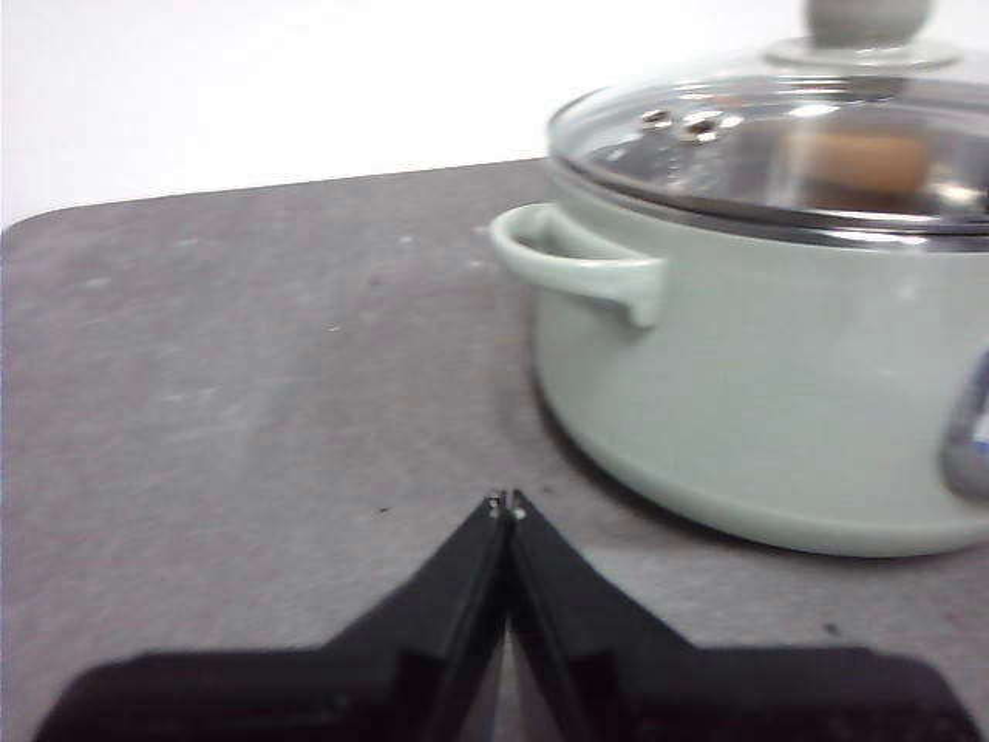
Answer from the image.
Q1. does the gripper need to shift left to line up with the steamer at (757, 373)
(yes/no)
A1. No.

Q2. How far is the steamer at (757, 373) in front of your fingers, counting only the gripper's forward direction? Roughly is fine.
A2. Roughly 9 centimetres ahead of the tips.

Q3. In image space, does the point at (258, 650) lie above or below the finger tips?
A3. The point at (258, 650) appears below the finger tips in the image.

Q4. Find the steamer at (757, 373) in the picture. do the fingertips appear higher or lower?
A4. The fingertips are lower in the picture.

